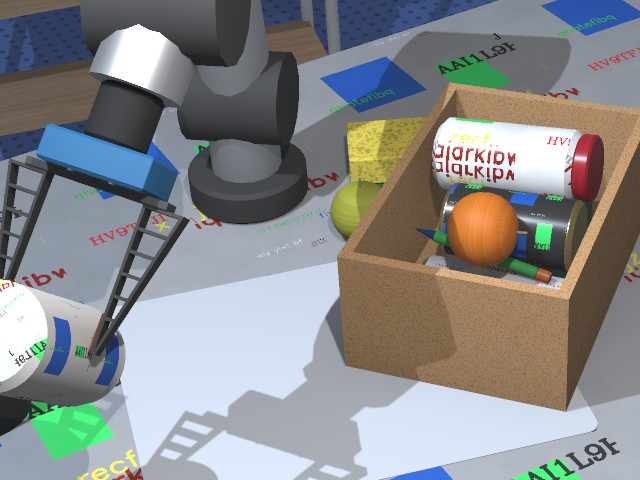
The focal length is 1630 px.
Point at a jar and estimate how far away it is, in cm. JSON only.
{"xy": [518, 158], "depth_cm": 146.0}
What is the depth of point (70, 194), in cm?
169.7
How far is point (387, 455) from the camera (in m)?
1.345
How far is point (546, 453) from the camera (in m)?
1.335
